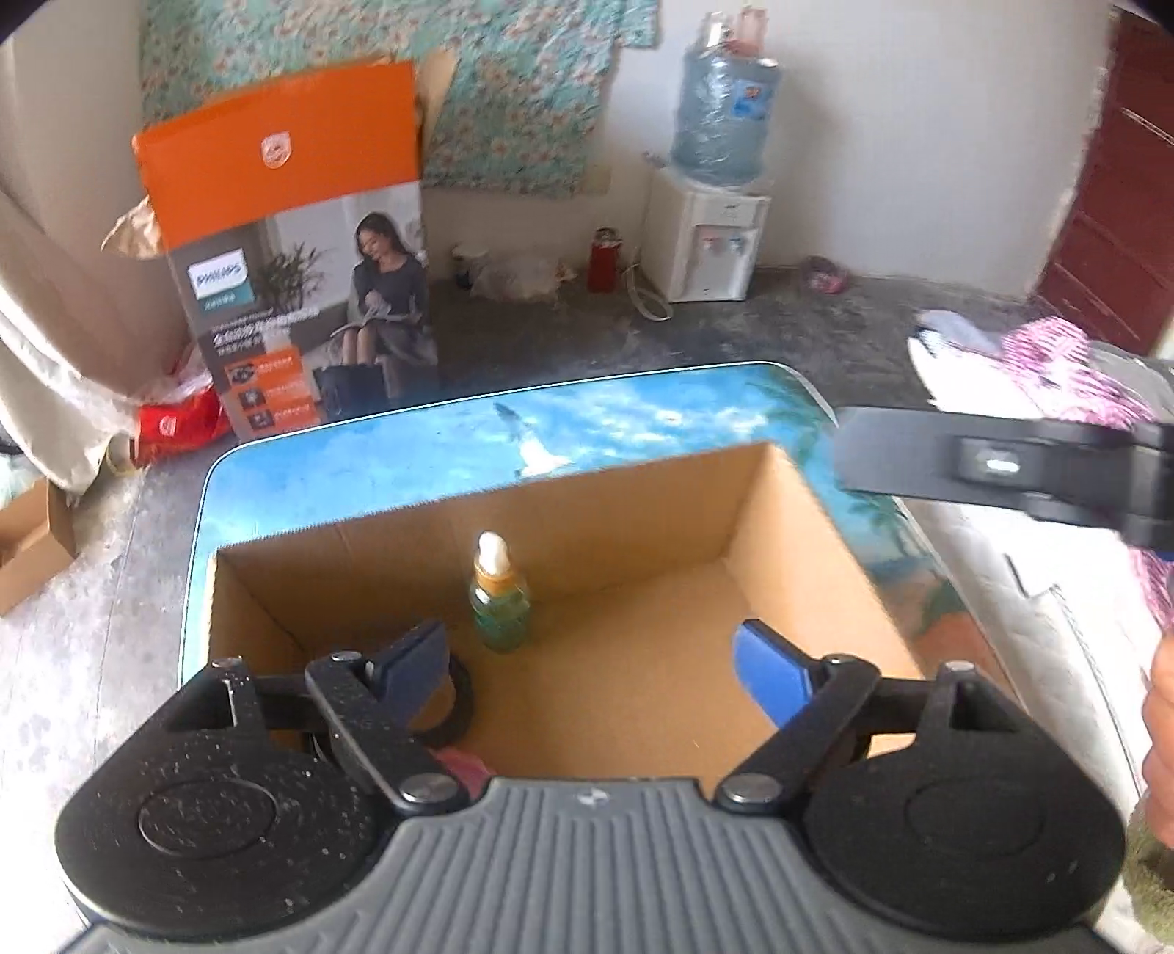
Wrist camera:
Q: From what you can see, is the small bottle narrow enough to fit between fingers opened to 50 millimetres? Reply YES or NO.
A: YES
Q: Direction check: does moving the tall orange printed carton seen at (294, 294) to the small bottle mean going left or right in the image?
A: Right
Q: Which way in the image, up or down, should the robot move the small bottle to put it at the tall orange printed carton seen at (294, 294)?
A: Up
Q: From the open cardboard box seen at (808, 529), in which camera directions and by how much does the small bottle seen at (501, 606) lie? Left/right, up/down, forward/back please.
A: Left 172 millimetres, then down 42 millimetres, then back 1 millimetre
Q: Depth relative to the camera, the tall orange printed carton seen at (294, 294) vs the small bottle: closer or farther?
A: Farther
